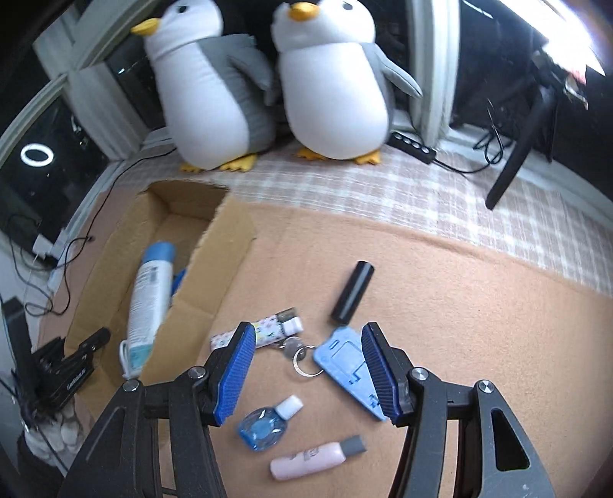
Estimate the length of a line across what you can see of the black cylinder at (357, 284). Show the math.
True span: about 5.3 cm
Opposite edges: (338, 322), (368, 263)
Apparent span = sqrt((368 - 338)^2 + (322 - 263)^2) = 66 px
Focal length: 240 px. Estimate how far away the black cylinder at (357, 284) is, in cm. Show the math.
Depth = focal length * true span / apparent span = 240 * 5.3 / 66 = 19.3 cm
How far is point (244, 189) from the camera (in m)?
0.284
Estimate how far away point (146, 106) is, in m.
0.389
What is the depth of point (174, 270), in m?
0.237
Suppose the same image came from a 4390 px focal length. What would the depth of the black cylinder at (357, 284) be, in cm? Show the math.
Depth = focal length * true span / apparent span = 4390 * 5.3 / 66 = 352.5 cm
